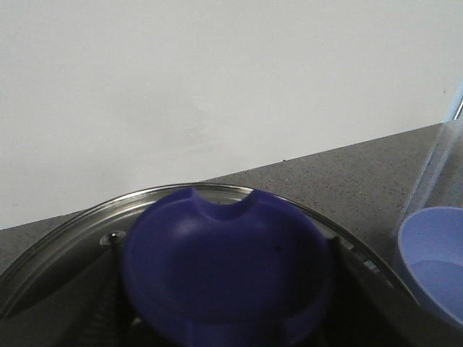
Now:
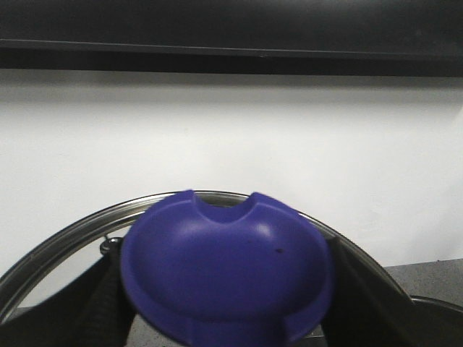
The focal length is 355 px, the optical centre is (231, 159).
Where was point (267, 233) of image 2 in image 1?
moved
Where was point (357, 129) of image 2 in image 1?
out of view
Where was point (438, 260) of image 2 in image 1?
[283, 160]
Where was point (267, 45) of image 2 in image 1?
out of view
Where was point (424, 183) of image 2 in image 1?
[255, 67]
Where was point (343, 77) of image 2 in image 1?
out of view
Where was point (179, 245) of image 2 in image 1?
moved
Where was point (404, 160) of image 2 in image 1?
[225, 36]
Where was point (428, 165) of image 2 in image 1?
[257, 43]
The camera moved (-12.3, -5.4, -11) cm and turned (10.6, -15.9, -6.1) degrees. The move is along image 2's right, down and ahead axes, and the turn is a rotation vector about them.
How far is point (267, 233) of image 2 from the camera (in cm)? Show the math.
Match in image 1: it moved, so can't triangulate
Estimated depth ≈ 11.9 cm
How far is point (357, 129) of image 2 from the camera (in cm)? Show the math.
Match in image 1: out of view, so can't triangulate
Estimated depth ≈ 44.5 cm
